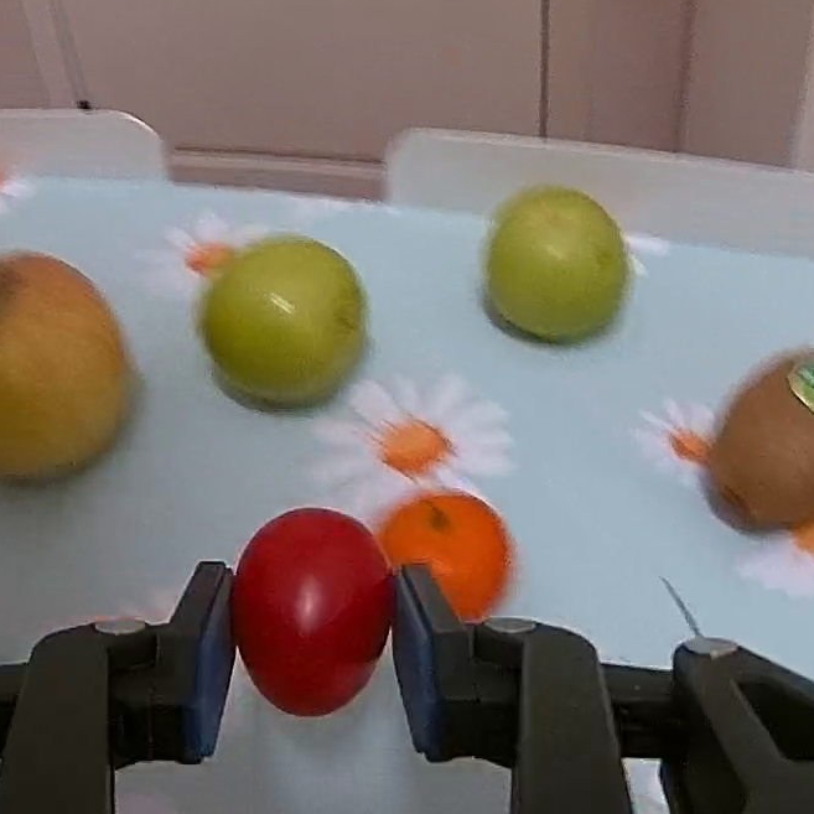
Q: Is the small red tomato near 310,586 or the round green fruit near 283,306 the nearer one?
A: The small red tomato, by the look of it.
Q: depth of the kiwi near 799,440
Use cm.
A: Somewhere near 24 centimeters.
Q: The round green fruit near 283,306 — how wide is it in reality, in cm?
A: Something like 5 centimeters.
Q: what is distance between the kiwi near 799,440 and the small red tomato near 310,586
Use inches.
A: Estimated: 7 inches.
